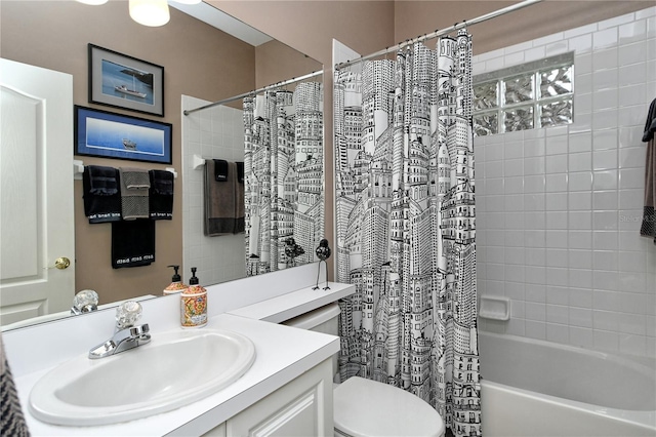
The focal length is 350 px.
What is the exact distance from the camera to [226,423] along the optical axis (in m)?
0.74

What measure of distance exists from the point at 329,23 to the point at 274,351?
183cm

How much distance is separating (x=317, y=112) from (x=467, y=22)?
0.84 m

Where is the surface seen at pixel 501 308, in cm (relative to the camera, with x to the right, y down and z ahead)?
(111, 57, 225)

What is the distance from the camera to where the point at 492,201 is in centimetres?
230

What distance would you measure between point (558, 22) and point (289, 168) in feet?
6.04

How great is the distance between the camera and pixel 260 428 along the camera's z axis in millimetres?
818

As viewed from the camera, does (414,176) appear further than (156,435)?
Yes

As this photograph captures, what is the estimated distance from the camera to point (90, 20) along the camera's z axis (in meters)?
1.03

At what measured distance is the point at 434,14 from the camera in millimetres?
2504

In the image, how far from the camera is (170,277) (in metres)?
1.21

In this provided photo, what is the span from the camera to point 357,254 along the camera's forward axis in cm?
193

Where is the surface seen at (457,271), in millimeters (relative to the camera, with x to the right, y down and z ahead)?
(594, 242, 1605)

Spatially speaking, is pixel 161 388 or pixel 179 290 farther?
pixel 179 290

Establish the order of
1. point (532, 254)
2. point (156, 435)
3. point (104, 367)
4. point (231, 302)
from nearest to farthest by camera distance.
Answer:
point (156, 435) < point (104, 367) < point (231, 302) < point (532, 254)

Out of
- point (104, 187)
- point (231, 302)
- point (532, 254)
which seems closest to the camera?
point (104, 187)

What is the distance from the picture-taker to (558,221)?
2.08 m

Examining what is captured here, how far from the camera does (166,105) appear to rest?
3.96ft

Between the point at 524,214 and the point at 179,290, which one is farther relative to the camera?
the point at 524,214

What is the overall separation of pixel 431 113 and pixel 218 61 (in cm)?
101

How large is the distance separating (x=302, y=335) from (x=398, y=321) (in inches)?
33.8

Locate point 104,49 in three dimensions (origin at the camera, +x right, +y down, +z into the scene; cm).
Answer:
(-67, -51, 106)

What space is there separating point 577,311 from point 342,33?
7.05 feet
